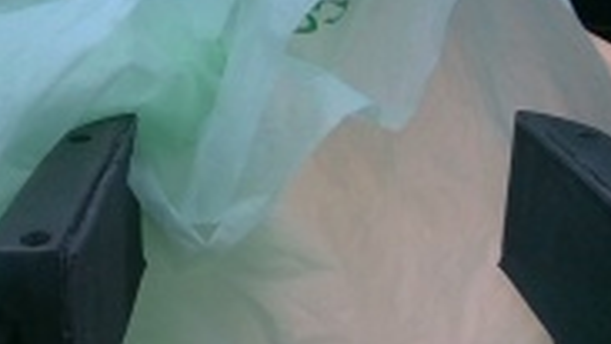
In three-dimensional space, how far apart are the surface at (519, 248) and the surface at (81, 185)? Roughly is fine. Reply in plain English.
A string stretched from the surface at (519, 248) to the surface at (81, 185) would measure 6 centimetres.
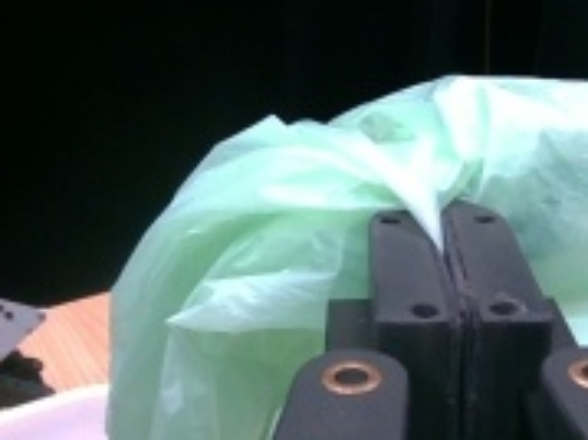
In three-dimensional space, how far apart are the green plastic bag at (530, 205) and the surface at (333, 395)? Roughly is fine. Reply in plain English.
A string stretched from the green plastic bag at (530, 205) to the surface at (333, 395) would measure 7 centimetres.
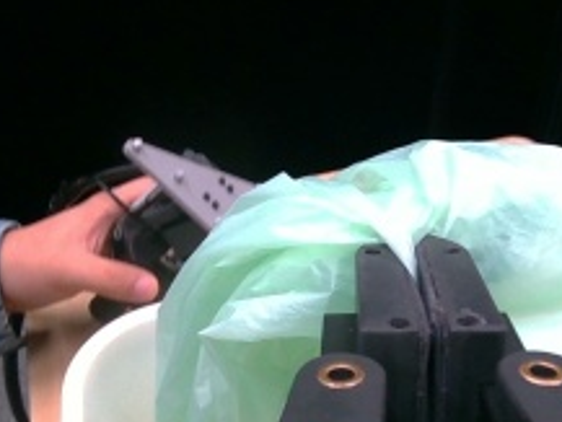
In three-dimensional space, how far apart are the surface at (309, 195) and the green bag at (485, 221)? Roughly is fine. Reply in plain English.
A string stretched from the surface at (309, 195) to the green bag at (485, 221) would measure 4 centimetres.
